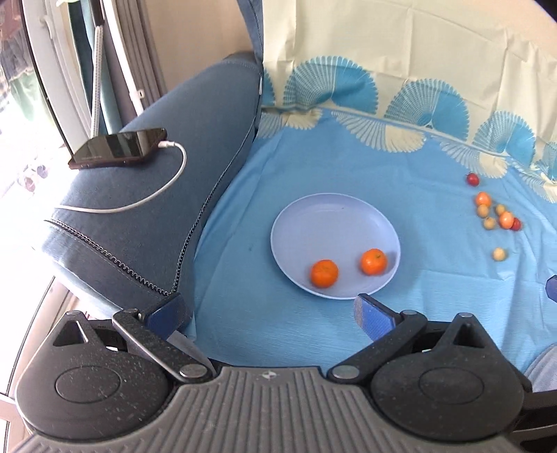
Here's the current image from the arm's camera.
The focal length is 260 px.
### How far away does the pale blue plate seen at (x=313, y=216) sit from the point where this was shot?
The pale blue plate seen at (x=313, y=216) sits about 0.420 m away.

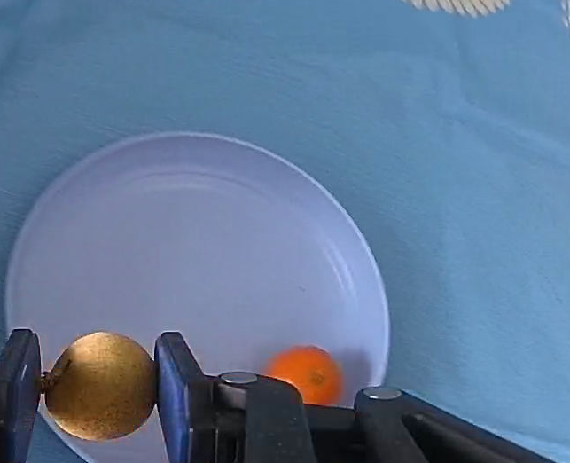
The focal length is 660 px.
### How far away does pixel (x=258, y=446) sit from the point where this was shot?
Pixel (x=258, y=446) sits about 0.085 m away.

